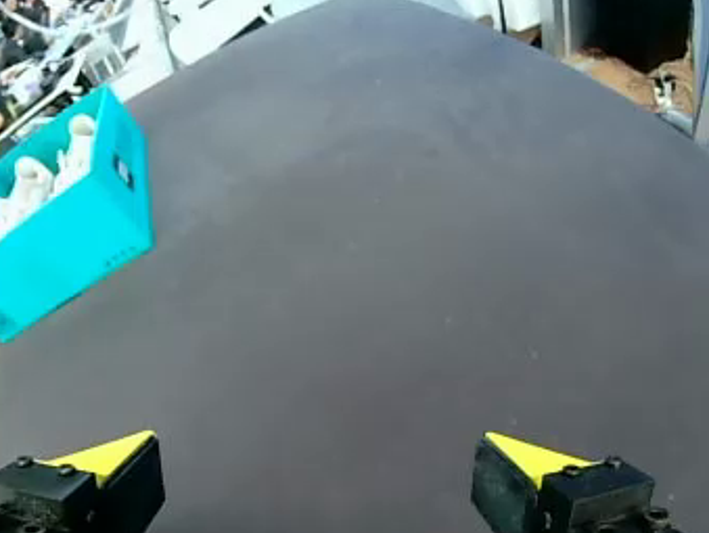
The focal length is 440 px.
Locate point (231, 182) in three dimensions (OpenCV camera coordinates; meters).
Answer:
(-0.165, -0.113, 0.572)

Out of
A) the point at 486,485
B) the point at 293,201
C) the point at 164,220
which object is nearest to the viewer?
the point at 486,485

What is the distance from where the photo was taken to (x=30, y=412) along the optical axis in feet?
1.339

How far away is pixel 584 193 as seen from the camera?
1.339 feet

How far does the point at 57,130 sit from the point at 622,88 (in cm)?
216.8

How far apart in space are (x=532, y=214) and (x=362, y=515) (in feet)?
1.018

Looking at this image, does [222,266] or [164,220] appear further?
[164,220]

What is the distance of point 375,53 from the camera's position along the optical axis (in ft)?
2.339

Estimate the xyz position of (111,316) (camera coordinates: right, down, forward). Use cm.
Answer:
(-29.1, 6.0, 47.4)

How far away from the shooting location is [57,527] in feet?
0.183

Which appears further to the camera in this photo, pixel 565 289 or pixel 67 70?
pixel 67 70

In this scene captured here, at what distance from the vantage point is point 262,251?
47.1 cm

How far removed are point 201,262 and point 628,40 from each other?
7.554 feet

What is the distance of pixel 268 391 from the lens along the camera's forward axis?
36.3 cm

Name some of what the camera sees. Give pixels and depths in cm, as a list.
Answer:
- shoebox [53, 233]: 44.6 cm

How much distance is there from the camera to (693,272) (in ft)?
1.046

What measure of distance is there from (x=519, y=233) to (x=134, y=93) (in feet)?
8.363

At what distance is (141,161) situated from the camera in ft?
2.140
